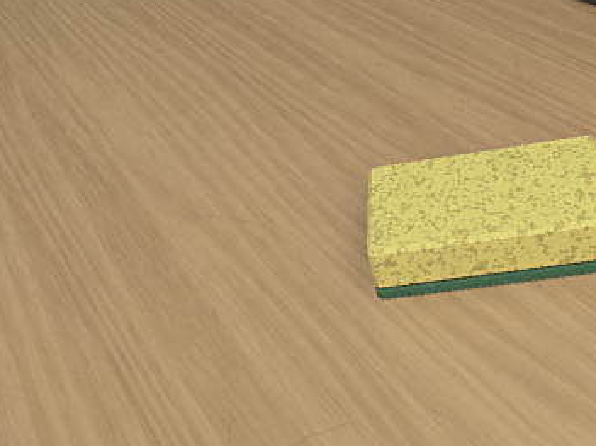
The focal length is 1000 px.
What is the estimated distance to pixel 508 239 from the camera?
1.378 ft

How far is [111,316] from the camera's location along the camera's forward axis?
18.92 inches

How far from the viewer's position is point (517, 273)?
1.413 ft

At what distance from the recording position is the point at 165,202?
555 mm

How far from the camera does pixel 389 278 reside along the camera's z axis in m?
0.437

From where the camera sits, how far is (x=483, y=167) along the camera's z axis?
0.463 meters

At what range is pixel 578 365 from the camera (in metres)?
0.388

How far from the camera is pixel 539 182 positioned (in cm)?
44.3

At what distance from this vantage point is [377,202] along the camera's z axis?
0.459 m
